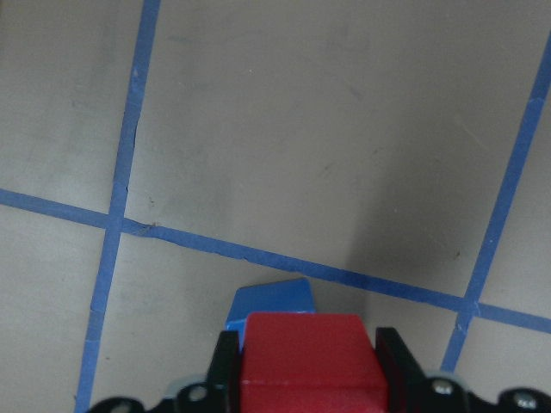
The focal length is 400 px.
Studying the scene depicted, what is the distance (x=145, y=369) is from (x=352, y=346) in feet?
0.60

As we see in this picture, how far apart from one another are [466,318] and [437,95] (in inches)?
5.75

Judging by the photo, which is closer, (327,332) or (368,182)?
(327,332)

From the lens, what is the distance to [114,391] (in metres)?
0.28

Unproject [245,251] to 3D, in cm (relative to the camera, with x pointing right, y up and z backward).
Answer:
(-2.0, -2.9, -25.9)

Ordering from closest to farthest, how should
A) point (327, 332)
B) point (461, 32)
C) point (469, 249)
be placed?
point (327, 332)
point (461, 32)
point (469, 249)

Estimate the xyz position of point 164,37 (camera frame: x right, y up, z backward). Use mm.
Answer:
(-67, 101, -238)

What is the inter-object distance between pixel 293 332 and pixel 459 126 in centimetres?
16.8

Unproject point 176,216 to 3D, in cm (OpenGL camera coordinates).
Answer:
(-6.4, -0.6, -25.6)

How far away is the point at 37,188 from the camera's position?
0.25 metres

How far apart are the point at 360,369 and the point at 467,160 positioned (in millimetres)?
166

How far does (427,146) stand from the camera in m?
0.25

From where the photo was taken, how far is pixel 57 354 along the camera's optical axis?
0.27m

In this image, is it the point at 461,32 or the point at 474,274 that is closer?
the point at 461,32

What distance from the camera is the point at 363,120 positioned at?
24.4 cm

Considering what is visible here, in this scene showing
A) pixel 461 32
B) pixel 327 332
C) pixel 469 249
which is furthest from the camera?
pixel 469 249

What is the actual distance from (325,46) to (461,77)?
0.08 metres

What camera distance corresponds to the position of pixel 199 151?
0.25m

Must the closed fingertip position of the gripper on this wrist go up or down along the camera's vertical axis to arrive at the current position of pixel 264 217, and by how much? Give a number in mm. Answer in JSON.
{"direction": "up", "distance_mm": 51}

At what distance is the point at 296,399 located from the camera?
0.421ft

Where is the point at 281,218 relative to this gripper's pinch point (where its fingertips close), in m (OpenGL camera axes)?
(-0.009, 0.050, -0.095)

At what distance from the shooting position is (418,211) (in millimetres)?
253

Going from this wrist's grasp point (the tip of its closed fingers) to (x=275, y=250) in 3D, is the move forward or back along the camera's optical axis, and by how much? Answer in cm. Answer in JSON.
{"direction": "forward", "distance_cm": 9.8}

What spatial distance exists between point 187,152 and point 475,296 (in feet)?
0.68

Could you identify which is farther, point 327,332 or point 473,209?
point 473,209

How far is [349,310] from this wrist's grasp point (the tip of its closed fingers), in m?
0.11

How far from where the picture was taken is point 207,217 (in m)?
0.26
